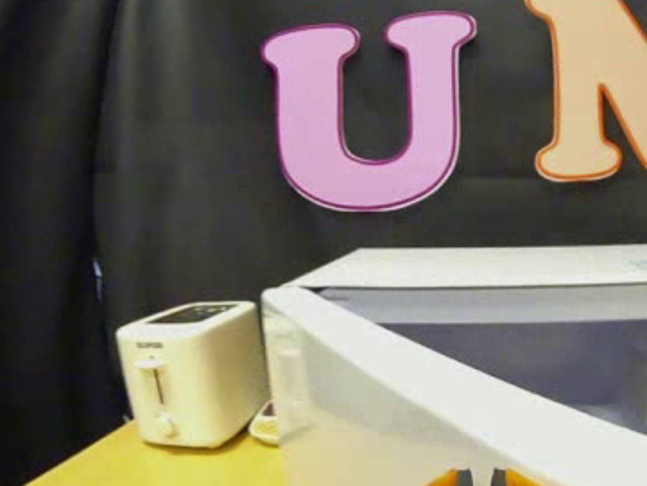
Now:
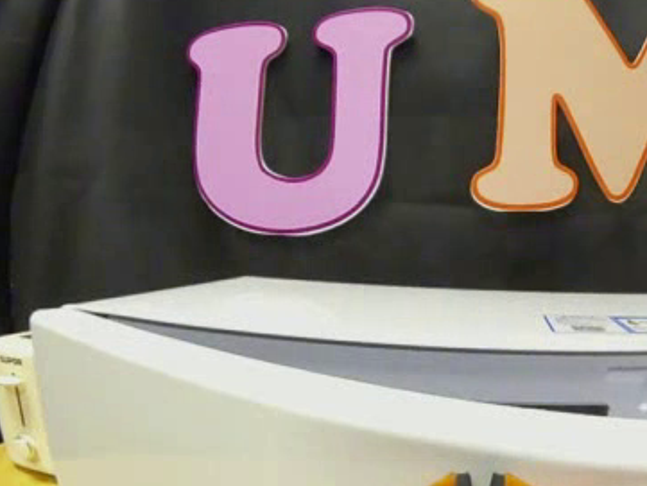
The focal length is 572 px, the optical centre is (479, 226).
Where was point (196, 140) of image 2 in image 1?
[279, 133]
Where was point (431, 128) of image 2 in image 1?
[497, 115]
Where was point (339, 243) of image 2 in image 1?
[422, 214]
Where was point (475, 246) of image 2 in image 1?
[539, 211]
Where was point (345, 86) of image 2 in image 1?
[418, 81]
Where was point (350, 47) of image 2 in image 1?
[420, 47]
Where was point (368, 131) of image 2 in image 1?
[442, 120]
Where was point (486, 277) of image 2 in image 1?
[551, 236]
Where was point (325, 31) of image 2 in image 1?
[395, 32]
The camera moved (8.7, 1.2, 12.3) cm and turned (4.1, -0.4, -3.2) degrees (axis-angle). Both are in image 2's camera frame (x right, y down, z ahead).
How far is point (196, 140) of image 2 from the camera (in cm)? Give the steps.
Match in image 1: (279, 133)
Lens distortion: too large to triangulate
Depth ≈ 63.8 cm
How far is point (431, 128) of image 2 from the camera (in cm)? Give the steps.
Match in image 1: (497, 115)
Lens distortion: too large to triangulate
Depth ≈ 59.7 cm
